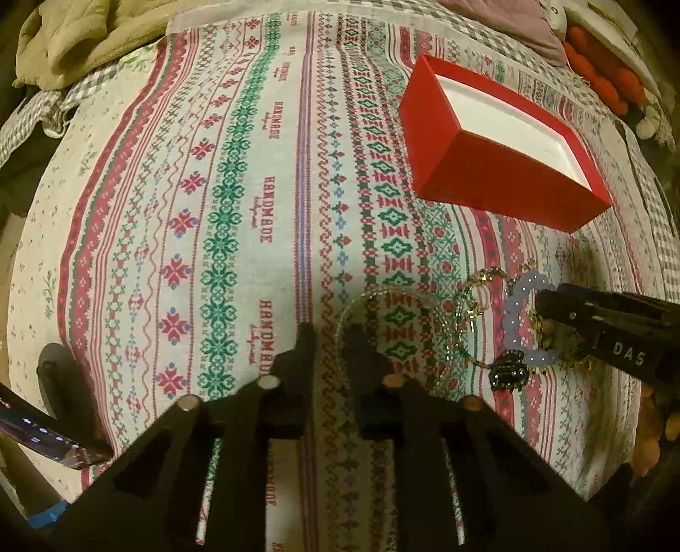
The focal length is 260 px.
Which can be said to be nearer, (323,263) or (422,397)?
(422,397)

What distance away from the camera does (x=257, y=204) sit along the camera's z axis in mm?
137

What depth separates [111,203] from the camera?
14.4cm

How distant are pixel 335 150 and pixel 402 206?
0.176 ft

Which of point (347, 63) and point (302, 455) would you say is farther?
point (347, 63)

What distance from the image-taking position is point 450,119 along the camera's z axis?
10.3 cm

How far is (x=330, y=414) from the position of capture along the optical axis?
0.106 metres

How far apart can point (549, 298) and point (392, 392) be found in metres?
0.143

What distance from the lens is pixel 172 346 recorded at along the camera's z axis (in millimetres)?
110

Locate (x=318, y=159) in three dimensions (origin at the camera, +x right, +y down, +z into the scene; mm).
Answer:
(-6, -65, 147)

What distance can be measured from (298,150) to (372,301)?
3.90 inches

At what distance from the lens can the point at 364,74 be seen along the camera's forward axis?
0.186 m

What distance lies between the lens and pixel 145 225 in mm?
133

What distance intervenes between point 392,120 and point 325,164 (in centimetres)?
7.6

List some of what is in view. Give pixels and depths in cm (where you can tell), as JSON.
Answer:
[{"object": "beige blanket", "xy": [85, 38]}, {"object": "mauve pillow", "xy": [510, 21]}, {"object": "red box", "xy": [502, 178], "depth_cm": 12.1}, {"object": "gold chain", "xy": [480, 292]}, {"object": "dark brooch", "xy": [508, 374], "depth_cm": 11.9}, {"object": "thin crystal bracelet", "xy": [382, 297]}]

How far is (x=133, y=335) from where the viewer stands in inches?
4.44

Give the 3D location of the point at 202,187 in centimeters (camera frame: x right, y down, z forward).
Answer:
(-7.6, -4.8, 13.8)

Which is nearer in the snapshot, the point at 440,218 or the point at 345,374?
the point at 345,374
